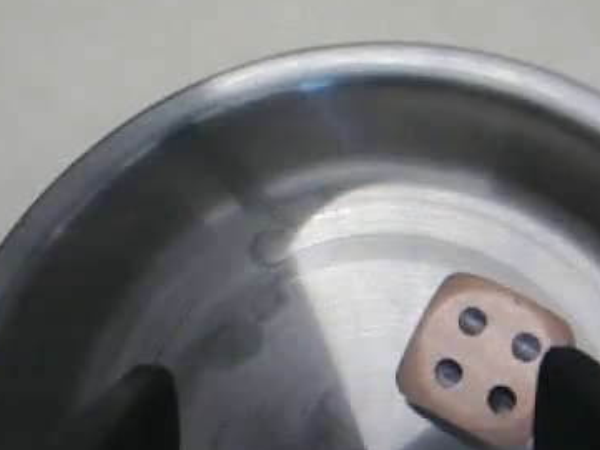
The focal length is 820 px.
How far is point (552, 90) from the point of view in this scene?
0.160 metres

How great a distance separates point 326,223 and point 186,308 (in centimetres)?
4.1

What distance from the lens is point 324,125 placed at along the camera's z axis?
0.617 ft

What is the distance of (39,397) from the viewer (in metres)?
0.195

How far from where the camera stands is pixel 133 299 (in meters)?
0.206

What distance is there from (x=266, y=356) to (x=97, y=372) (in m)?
0.042

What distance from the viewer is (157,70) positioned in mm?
228

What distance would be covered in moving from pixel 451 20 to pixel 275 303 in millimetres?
87

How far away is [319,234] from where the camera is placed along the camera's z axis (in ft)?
0.674

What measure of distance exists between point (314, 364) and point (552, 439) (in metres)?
0.095

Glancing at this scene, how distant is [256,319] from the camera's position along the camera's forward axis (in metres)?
0.205

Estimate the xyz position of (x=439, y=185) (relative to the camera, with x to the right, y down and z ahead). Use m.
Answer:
(0.034, -0.010, 0.201)

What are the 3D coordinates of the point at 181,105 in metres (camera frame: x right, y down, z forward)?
(-0.025, -0.026, 0.177)

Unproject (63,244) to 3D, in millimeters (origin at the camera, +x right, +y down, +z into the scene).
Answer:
(-53, 4, 185)

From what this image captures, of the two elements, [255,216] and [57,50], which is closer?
[255,216]

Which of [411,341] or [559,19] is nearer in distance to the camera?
[411,341]

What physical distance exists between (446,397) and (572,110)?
0.205 ft

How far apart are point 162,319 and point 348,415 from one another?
0.172ft

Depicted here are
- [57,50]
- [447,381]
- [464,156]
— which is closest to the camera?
[447,381]

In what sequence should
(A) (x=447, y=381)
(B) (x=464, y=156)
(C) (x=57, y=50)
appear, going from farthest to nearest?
(C) (x=57, y=50) → (B) (x=464, y=156) → (A) (x=447, y=381)

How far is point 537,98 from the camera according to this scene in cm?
16.1

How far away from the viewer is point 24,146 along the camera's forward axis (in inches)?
9.08
